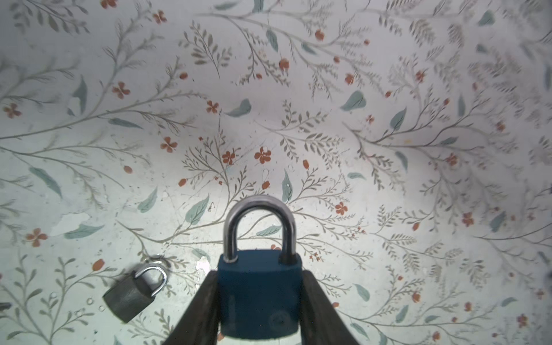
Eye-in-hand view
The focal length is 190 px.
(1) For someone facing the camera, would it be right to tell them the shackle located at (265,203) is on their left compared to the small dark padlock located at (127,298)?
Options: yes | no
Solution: yes
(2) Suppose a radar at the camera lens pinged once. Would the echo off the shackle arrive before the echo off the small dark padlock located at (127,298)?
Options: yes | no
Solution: yes
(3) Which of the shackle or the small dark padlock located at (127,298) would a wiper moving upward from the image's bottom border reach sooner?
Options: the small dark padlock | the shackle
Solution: the small dark padlock
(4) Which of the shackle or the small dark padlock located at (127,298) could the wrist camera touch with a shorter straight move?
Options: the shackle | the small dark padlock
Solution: the shackle
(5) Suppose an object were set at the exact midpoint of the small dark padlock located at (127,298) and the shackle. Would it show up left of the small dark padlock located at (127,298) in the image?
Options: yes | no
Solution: no
